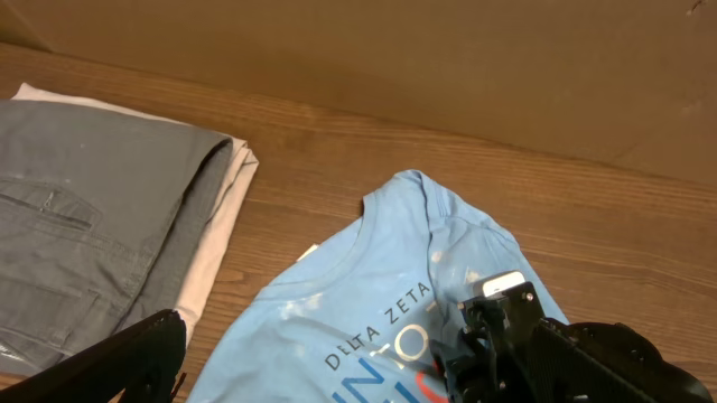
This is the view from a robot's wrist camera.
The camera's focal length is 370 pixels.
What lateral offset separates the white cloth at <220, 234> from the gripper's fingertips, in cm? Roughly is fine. My estimate is 16 cm left.
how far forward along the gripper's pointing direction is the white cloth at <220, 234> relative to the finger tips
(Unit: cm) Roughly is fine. Around 28 cm to go.
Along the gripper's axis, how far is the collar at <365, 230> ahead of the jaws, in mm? That'd be 311 mm.
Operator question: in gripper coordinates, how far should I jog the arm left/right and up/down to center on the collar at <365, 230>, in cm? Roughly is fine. The gripper should go 1 cm right and 15 cm down.
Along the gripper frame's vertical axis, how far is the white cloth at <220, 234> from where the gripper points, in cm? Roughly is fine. Move 14 cm down.
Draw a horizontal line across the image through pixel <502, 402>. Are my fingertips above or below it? In the image, the fingertips are above pixel <502, 402>.
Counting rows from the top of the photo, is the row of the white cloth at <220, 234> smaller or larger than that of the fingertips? The row number is smaller for the white cloth at <220, 234>.
